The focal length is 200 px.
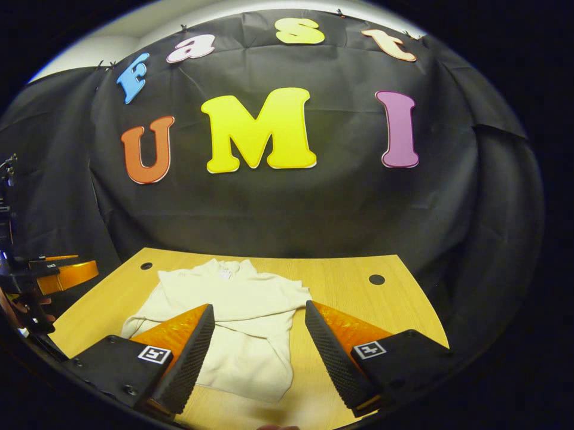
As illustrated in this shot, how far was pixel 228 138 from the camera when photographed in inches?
22.47

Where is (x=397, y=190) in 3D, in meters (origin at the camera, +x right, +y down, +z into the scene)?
(0.382, -0.096, 0.576)

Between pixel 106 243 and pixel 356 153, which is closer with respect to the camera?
pixel 356 153

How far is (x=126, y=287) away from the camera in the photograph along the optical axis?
44.8 cm

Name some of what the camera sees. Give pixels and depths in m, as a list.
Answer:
- table [353,298]: 0.465 m

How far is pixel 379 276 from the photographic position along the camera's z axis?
0.548 metres

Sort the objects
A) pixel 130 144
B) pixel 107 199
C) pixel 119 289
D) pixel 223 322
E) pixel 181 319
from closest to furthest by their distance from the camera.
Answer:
pixel 181 319 → pixel 223 322 → pixel 119 289 → pixel 130 144 → pixel 107 199

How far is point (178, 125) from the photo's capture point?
1.858 ft

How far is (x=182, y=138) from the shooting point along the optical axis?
584 mm

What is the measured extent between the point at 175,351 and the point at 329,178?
1.964ft

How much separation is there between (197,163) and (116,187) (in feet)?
1.734

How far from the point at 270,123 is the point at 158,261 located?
75.0 centimetres

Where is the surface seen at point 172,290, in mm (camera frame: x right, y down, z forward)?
(-312, 242, 426)

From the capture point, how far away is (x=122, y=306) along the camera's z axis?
1.152ft

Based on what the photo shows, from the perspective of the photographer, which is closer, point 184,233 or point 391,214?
point 391,214

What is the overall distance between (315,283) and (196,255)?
501 mm

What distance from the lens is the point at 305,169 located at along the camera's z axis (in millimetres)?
587

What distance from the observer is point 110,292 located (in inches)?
15.73
